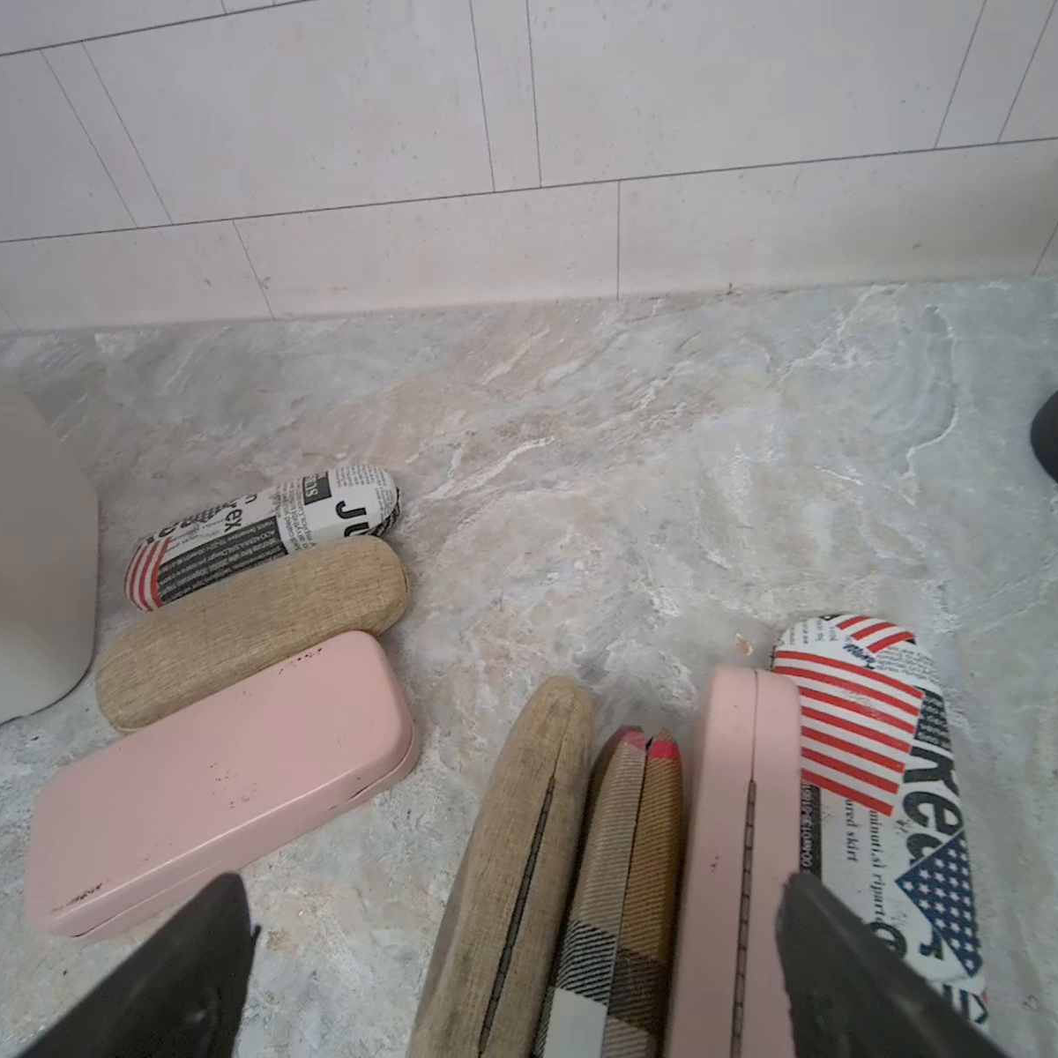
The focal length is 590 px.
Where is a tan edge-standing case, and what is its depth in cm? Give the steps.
Location: (529, 824)
Edges: (462, 861), (572, 887)
Apparent size = sqrt((572 - 462)^2 + (887 - 861)^2) = 113 px
Real size: about 3.7 cm
Distance = focal length * real size / apparent size = 590 * 3.7 / 113 = 19.3 cm
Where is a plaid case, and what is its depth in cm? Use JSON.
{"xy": [619, 871], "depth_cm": 18.8}
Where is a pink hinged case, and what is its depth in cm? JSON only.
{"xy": [739, 824], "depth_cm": 18.0}
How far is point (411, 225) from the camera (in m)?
0.497
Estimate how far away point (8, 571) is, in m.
0.293
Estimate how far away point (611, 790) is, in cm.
20.2
